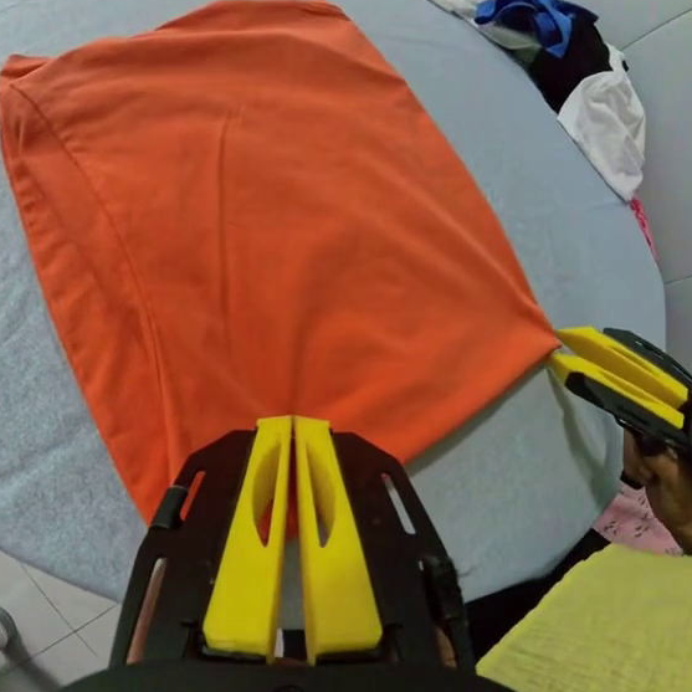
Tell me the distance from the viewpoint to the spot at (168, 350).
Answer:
Approximately 6.8 inches.
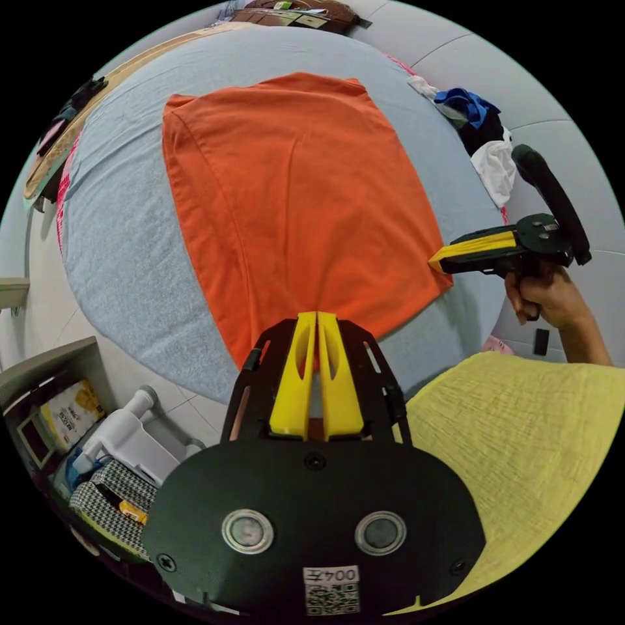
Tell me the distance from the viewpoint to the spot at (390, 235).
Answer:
Approximately 9.2 inches.
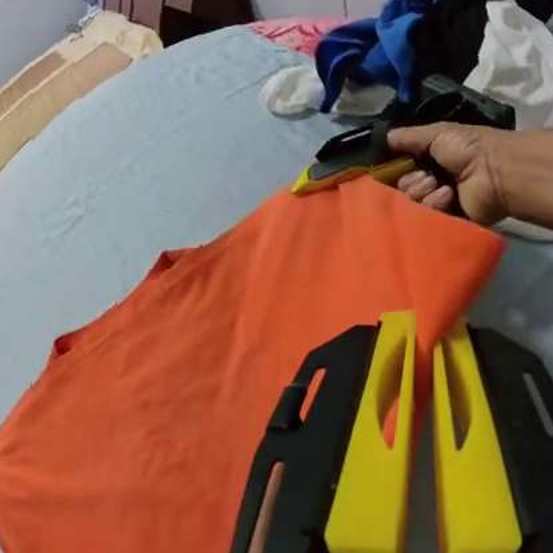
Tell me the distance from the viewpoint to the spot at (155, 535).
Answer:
Approximately 16.2 inches.
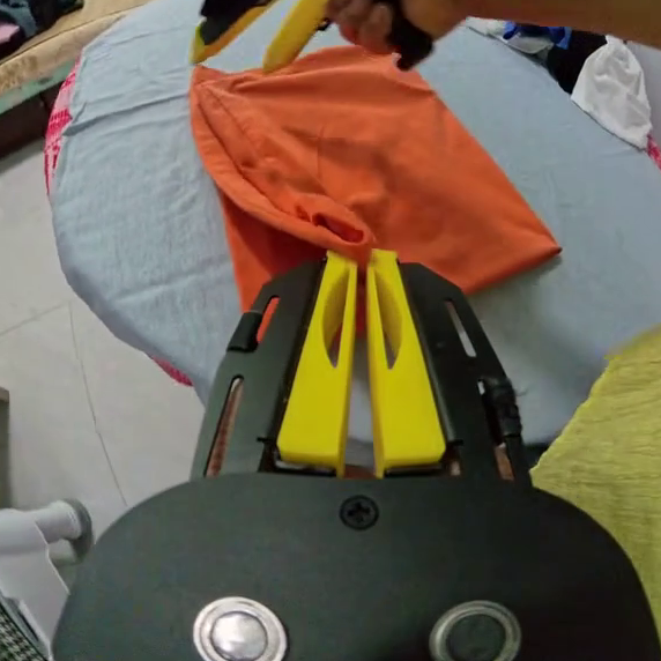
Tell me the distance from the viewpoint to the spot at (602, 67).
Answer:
Approximately 17.7 inches.
